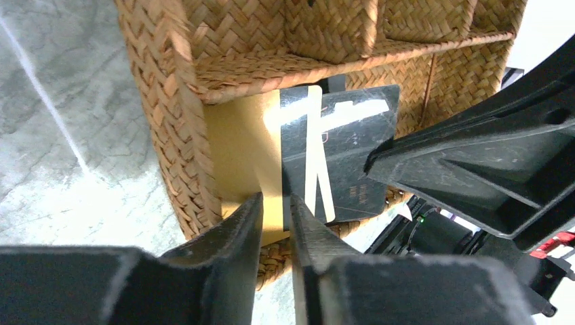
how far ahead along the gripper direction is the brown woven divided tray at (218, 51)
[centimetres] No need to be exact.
~6 cm.

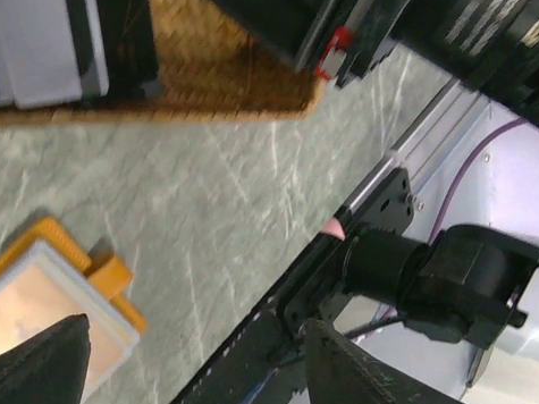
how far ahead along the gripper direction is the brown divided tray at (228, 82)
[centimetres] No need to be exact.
~18 cm.

